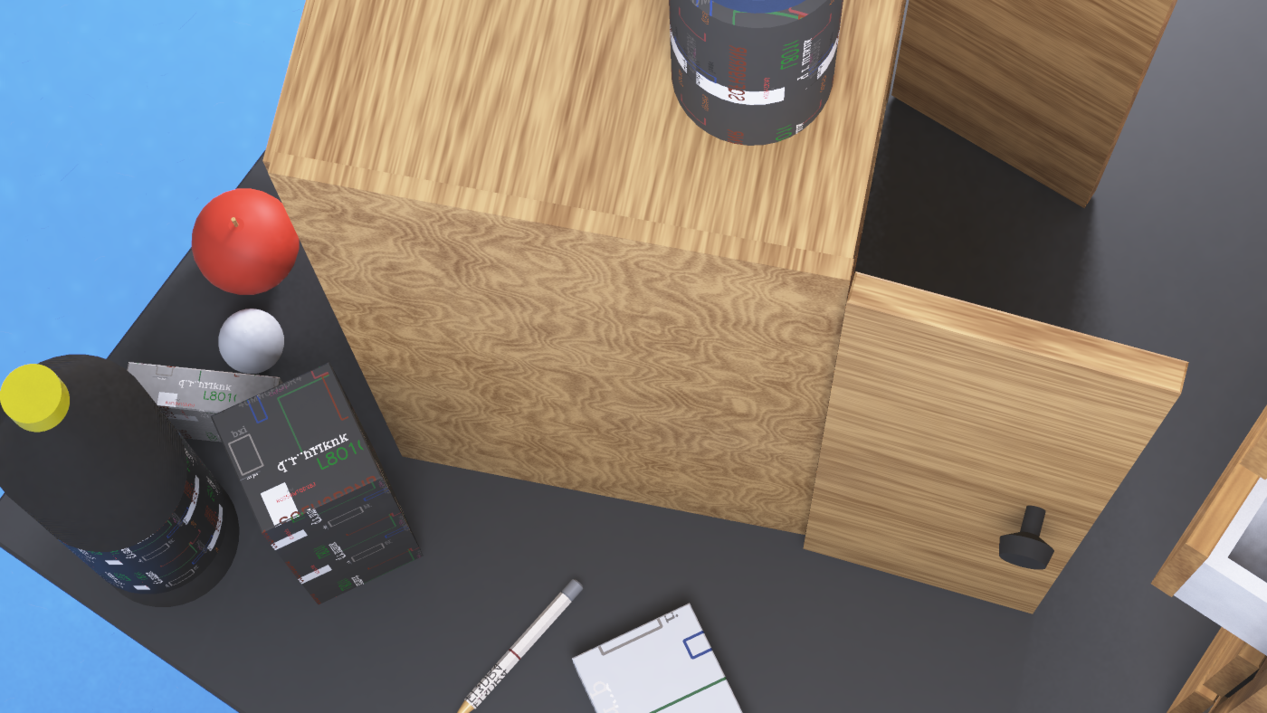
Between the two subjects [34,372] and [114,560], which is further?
[114,560]

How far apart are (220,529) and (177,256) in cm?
103.1

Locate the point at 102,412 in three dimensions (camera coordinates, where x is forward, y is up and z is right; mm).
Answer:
(1216, -28, -265)

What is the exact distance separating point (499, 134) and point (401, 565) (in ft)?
1.611

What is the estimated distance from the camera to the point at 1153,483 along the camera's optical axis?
146.5 cm

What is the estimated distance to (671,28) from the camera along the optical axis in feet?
3.179

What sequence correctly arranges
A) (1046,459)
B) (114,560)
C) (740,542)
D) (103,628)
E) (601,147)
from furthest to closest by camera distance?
(103,628), (740,542), (114,560), (1046,459), (601,147)

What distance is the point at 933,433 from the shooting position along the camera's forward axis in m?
1.148

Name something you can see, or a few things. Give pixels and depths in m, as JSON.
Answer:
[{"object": "ball", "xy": [251, 341], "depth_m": 1.467}, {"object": "bottle", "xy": [114, 480], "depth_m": 1.231}]

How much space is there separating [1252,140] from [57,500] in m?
0.771

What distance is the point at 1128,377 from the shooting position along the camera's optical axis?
99.2 cm

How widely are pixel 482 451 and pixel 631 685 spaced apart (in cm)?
16.1

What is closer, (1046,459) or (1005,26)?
(1046,459)

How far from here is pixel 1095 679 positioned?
4.697 feet

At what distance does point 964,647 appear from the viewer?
1.439 metres

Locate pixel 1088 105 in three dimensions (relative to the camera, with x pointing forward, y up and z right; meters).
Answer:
(1.387, 0.143, 0.259)

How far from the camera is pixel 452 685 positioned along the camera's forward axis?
1.441 meters

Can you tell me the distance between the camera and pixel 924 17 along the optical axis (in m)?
1.415
